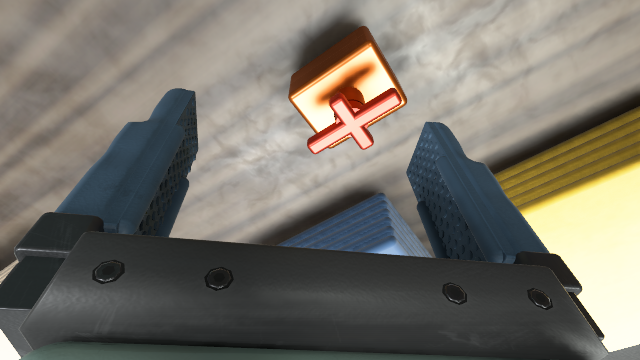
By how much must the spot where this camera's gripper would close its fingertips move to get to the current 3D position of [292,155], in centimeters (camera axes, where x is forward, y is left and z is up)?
(29.1, 3.1, 1.2)

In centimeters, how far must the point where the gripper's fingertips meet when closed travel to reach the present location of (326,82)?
18.6

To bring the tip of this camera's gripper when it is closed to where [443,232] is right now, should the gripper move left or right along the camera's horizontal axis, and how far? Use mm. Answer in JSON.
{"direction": "right", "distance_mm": 48}

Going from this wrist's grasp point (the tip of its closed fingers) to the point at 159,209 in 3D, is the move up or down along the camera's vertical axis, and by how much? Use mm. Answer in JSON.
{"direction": "down", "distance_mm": 28}

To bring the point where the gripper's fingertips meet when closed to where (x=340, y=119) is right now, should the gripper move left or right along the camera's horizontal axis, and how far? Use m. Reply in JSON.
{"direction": "right", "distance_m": 0.021}

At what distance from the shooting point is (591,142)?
1.334 ft

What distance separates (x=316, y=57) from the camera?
363mm

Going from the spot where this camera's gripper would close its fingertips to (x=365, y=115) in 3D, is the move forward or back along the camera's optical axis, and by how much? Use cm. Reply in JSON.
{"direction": "forward", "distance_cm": 13.8}

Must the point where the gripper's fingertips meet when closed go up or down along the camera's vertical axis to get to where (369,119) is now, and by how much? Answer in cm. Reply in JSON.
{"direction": "up", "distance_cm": 3.1}

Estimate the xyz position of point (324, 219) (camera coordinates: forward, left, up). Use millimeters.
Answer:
(511, -7, -58)

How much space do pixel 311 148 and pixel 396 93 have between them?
8.5 centimetres

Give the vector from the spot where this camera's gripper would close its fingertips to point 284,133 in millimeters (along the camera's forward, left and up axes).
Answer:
(272, 39, 37)

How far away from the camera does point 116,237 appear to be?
0.208 ft

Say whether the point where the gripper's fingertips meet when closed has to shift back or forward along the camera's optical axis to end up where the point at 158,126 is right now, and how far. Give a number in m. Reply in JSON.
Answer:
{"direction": "back", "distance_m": 0.041}

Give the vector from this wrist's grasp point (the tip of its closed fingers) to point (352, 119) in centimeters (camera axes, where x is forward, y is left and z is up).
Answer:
(14.0, -3.1, 3.1)

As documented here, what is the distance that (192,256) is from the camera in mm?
63

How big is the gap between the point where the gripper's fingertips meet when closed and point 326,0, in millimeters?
240

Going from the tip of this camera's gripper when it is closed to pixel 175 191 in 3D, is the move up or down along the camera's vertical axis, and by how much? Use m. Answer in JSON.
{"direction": "down", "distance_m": 0.023}

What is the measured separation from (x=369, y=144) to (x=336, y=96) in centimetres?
5.2

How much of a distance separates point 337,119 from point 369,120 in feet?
0.089
